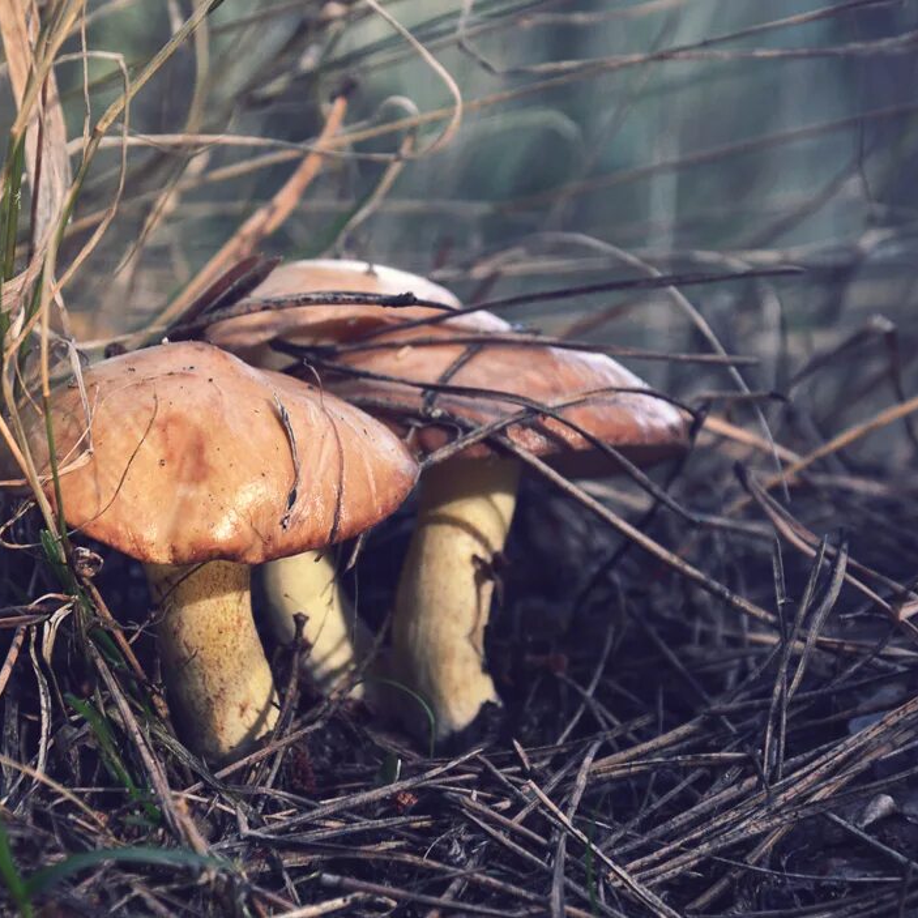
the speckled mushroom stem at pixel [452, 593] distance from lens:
22.5 cm
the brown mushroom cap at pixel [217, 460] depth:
16.1 cm
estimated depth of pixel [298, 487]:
16.4 cm
